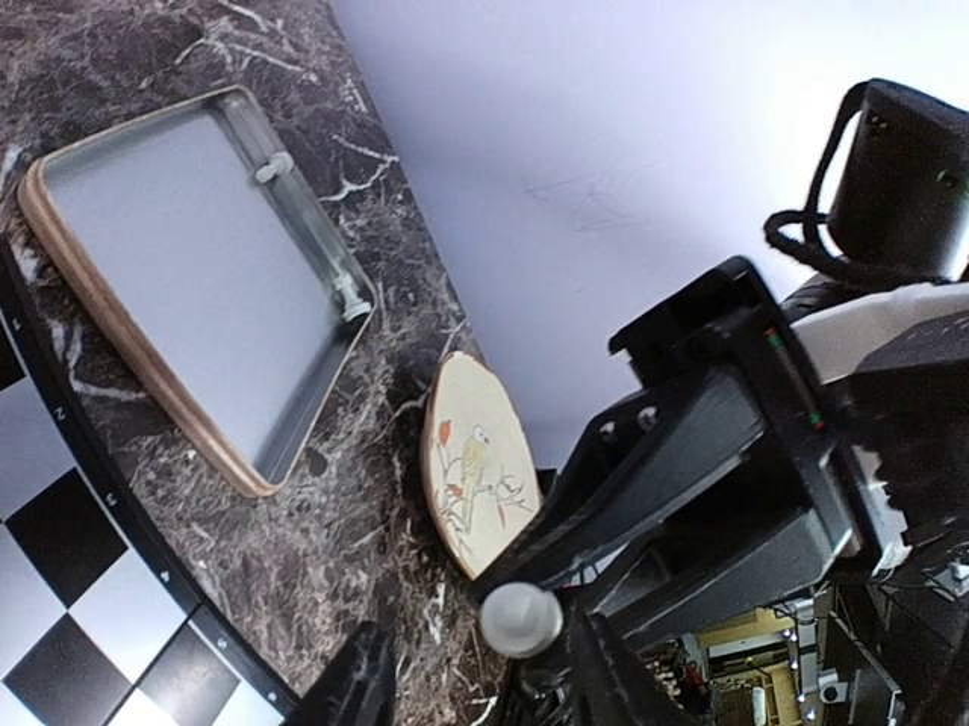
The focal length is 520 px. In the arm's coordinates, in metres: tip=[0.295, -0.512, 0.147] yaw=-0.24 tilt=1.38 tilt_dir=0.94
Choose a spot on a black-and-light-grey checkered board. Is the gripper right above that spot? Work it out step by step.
Black-and-light-grey checkered board: pixel (112, 642)
Going straight down, the gripper lands at: (164, 641)
Offset right in the image ≈ -0.019 m
Offset up in the image ≈ -0.007 m
Image right, in the arm's axes = (cos(yaw), sin(yaw)) = (cos(-0.24), sin(-0.24)) = (0.971, -0.238)
Image up, in the arm's axes = (-sin(yaw), cos(yaw)) = (0.238, 0.971)
Move = offset right · image right + offset up · image up = -0.019 · (0.971, -0.238) + (-0.007) · (0.238, 0.971) = (-0.020, -0.002) m
Goal = tip + move = (0.295, -0.512) + (-0.020, -0.002) = (0.275, -0.514) m
Length of the move = √((-0.020)² + (-0.002)²) = 0.02010 m
Lined up (within 0.02 m)? 0.02010 ≥ 0.02, so no
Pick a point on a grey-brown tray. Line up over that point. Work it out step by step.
Grey-brown tray: pixel (197, 245)
Going straight down, the gripper lands at: (164, 641)
Offset right in the image ≈ -0.043 m, ignoring height (the point only appears right of the landing spot because of the viewpoint)
Offset up in the image ≈ 0.168 m
Image right, in the arm's axes = (cos(yaw), sin(yaw)) = (cos(-0.24), sin(-0.24)) = (0.971, -0.238)
Image up, in the arm's axes = (-sin(yaw), cos(yaw)) = (0.238, 0.971)
Move = offset right · image right + offset up · image up = -0.043 · (0.971, -0.238) + 0.168 · (0.238, 0.971) = (-0.002, 0.173) m
Goal = tip + move = (0.295, -0.512) + (-0.002, 0.173) = (0.293, -0.339) m
Length of the move = √((-0.002)² + 0.173²) = 0.173 m
Lined up already (within 0.02 m)? 0.173 ≥ 0.02, so no
